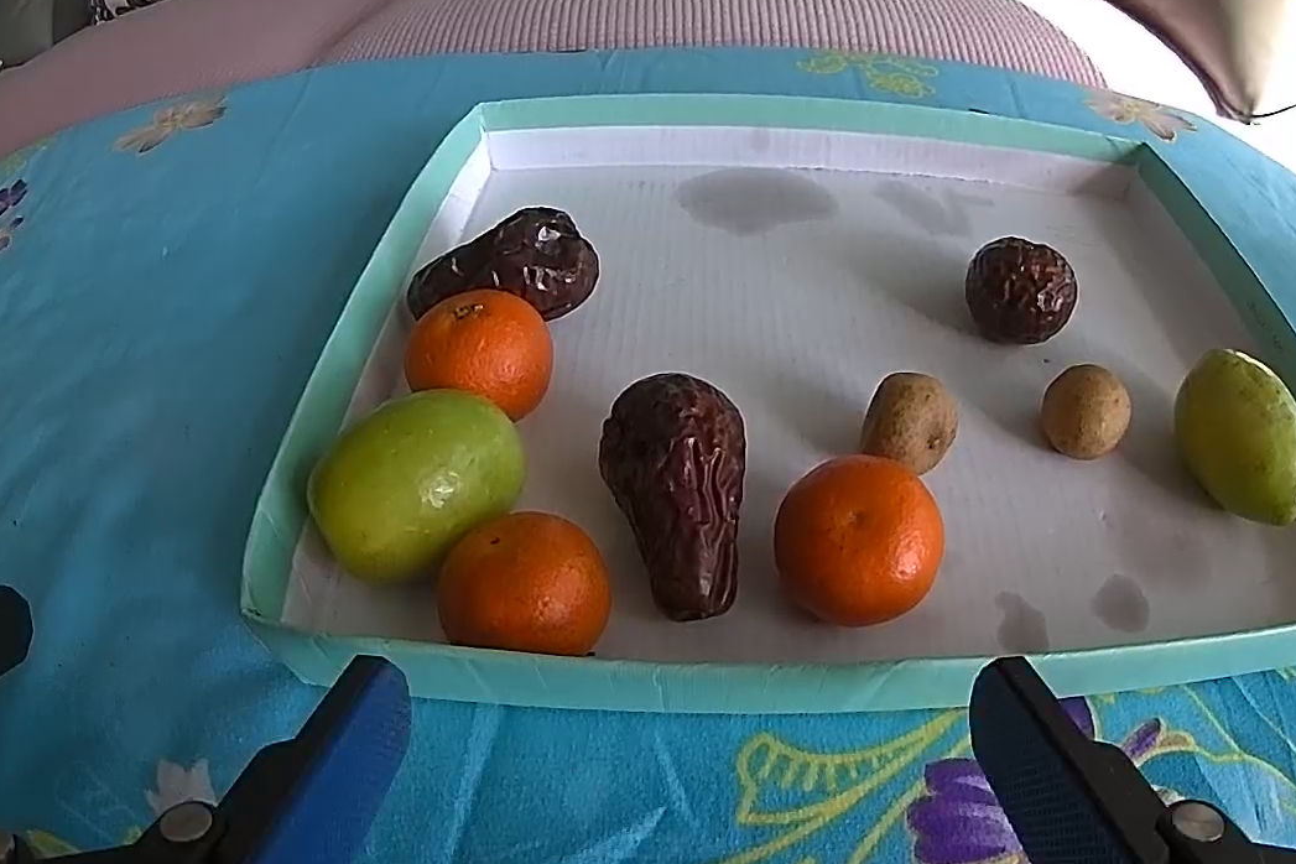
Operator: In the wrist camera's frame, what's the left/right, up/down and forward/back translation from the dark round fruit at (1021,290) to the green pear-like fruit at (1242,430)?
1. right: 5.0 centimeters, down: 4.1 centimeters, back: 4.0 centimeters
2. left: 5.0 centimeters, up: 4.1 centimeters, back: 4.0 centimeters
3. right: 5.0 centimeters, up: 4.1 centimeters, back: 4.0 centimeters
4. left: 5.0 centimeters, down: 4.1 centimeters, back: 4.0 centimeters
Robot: 1. right: 5.0 centimeters, down: 4.1 centimeters, back: 4.0 centimeters
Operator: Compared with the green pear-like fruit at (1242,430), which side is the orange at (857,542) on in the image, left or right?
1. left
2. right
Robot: 1. left
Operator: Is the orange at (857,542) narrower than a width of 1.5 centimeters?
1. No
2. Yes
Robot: 1. No
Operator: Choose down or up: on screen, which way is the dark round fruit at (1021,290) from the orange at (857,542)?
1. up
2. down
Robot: 1. up
